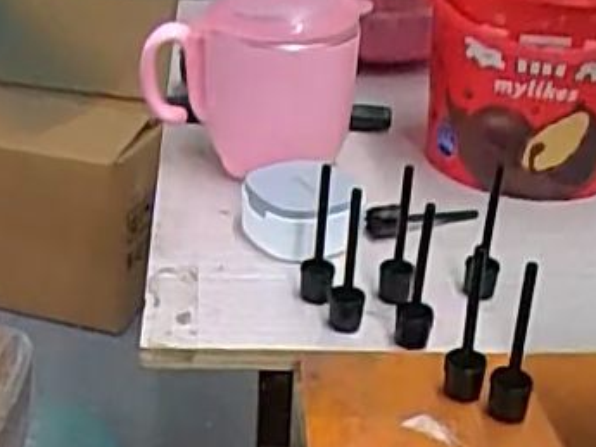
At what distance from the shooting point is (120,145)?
144.7cm

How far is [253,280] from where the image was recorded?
1.546 ft

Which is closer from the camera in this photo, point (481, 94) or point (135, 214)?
point (481, 94)

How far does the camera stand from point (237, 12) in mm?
517

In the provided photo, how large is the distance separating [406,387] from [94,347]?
4.040ft

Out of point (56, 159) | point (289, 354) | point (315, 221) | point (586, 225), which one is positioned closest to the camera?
point (289, 354)

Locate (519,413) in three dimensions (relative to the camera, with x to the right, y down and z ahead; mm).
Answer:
(80, 69, 385)

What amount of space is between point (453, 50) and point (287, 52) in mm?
99

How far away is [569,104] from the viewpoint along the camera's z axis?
52.1 centimetres

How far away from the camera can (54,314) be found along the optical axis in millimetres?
1676

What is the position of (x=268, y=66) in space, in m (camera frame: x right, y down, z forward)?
(-0.014, -0.077, 0.510)

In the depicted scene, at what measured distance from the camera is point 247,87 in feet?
1.747

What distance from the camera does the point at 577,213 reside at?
549mm

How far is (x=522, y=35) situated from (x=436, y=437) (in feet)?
0.724

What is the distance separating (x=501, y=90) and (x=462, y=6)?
0.154 feet

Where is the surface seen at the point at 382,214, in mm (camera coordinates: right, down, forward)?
(41, -4, 505)

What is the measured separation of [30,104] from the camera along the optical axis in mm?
1584

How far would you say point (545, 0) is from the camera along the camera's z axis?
1.620ft

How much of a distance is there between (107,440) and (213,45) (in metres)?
1.046

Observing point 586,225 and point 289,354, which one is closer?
point 289,354

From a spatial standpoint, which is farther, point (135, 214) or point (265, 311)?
point (135, 214)

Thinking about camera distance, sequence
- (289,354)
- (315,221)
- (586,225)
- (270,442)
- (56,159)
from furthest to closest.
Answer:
(56,159)
(270,442)
(586,225)
(315,221)
(289,354)

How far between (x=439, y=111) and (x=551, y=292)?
0.145m
